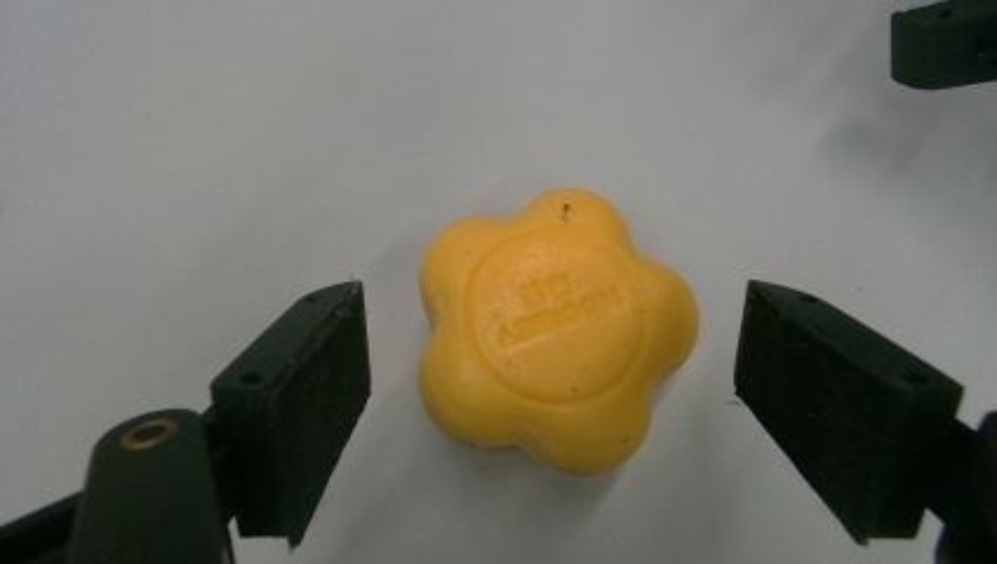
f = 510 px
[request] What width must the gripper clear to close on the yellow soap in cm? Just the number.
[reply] 5.8
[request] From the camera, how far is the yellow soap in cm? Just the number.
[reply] 10.3
